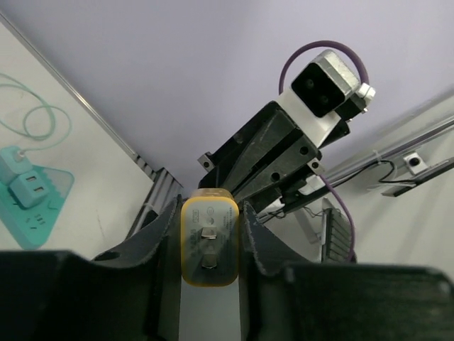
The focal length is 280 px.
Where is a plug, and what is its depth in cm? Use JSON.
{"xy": [29, 188], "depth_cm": 37.7}
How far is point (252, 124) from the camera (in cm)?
24.8
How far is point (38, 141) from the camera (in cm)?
51.8
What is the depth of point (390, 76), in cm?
70.7
